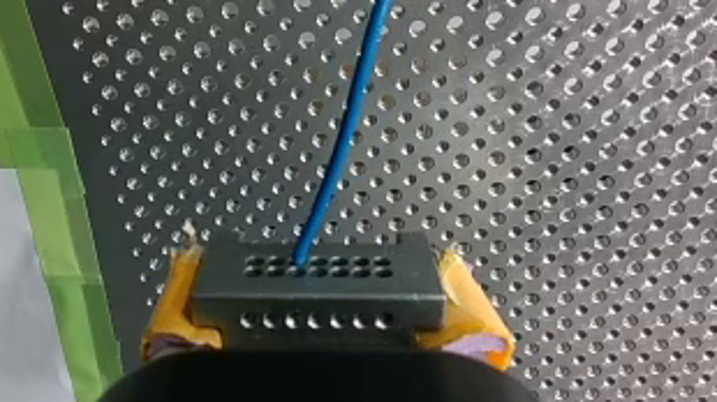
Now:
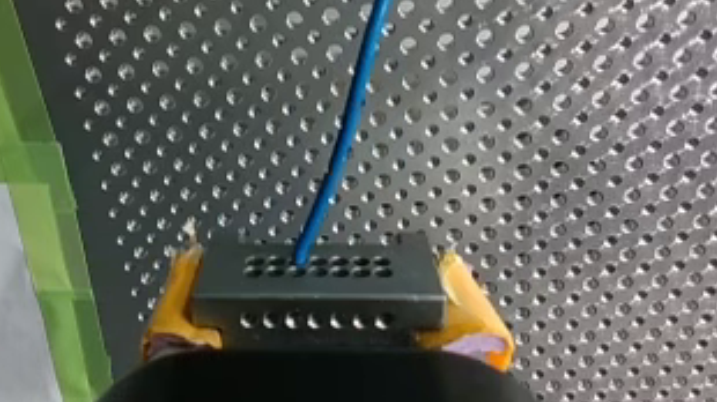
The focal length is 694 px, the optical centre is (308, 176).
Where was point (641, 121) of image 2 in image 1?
[653, 105]
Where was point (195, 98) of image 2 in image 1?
[203, 82]
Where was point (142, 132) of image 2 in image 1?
[150, 117]
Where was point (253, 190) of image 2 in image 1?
[261, 176]
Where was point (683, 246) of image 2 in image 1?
[694, 231]
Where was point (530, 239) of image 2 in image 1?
[540, 223]
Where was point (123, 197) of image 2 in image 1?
[131, 183]
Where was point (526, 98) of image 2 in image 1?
[536, 81]
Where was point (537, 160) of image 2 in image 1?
[548, 145]
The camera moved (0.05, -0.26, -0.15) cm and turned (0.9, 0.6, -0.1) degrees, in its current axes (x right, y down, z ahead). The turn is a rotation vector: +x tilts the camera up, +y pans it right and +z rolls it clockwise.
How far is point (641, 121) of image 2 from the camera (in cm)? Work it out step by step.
Same point in image 1: (653, 105)
Lens distortion: small
Corrected for the turn = (653, 105) rotated by (-0.9, -0.6, 0.1) degrees = (644, 117)
Disparity in y = 117 - 121 = -4 px, too small to triangulate
Depth by eye ~ 38.3 cm
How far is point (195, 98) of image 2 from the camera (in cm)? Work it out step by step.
Same point in image 1: (203, 82)
Lens distortion: small
Corrected for the turn = (203, 82) rotated by (-0.9, -0.6, 0.1) degrees = (196, 93)
Disparity in y = 93 - 98 = -5 px, too small to triangulate
Depth by eye ~ 40.4 cm
